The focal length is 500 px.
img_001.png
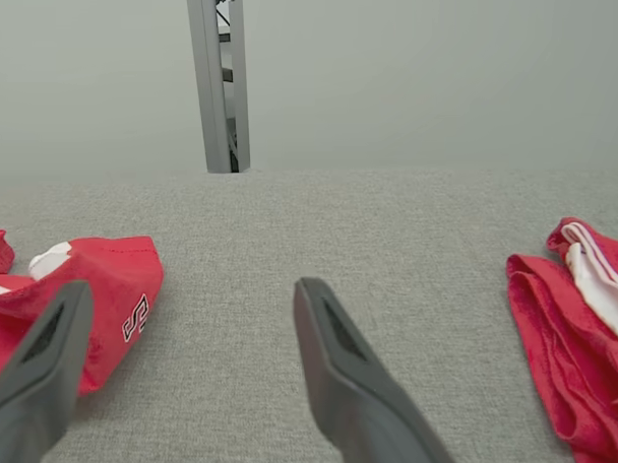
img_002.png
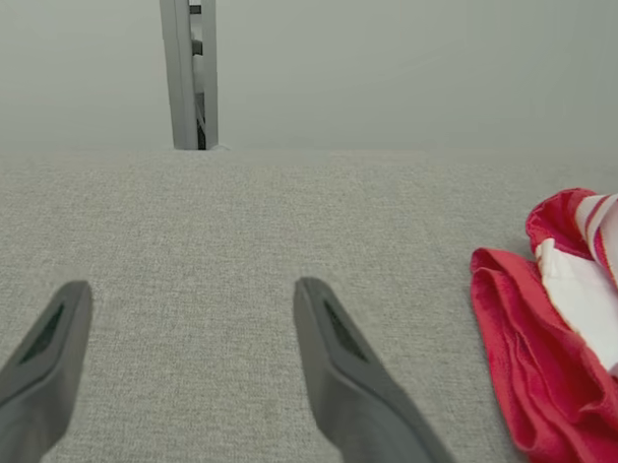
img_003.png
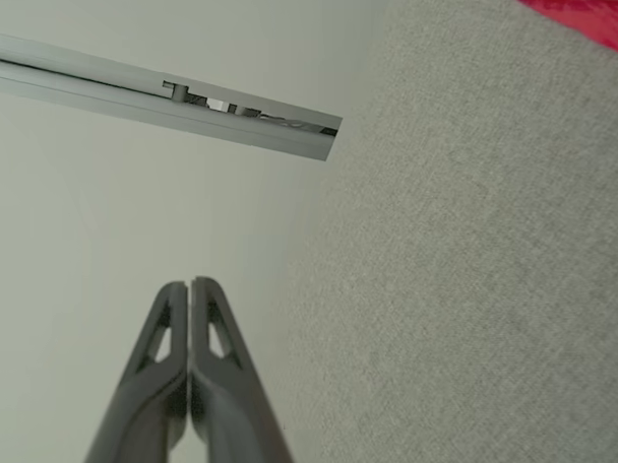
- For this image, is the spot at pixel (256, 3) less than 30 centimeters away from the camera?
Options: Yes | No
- No
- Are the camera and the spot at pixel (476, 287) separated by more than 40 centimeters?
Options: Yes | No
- No
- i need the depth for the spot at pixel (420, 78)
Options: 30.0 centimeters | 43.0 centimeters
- 30.0 centimeters
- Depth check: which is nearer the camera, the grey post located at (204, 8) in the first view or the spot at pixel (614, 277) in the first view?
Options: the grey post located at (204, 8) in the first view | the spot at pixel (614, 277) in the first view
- the spot at pixel (614, 277) in the first view
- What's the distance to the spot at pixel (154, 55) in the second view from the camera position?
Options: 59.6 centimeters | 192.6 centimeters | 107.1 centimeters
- 59.6 centimeters
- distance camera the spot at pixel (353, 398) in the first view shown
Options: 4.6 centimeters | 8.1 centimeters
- 8.1 centimeters
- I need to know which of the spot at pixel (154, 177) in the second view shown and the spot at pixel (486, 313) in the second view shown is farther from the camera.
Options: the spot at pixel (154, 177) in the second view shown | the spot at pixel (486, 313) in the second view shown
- the spot at pixel (154, 177) in the second view shown
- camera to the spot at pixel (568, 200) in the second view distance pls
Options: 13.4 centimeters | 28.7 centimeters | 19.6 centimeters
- 28.7 centimeters
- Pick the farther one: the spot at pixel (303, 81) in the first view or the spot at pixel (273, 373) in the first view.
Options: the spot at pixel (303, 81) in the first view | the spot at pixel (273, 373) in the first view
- the spot at pixel (303, 81) in the first view
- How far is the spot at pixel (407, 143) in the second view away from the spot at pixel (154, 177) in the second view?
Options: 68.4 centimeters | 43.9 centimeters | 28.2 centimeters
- 43.9 centimeters
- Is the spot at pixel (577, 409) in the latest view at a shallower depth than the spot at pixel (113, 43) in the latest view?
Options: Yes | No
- Yes
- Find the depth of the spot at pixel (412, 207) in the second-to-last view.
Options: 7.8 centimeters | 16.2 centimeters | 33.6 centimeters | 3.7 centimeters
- 33.6 centimeters
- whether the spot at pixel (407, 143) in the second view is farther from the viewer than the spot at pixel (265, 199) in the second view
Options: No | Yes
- Yes
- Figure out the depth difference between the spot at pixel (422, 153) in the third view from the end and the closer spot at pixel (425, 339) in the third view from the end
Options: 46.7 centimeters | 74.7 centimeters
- 46.7 centimeters
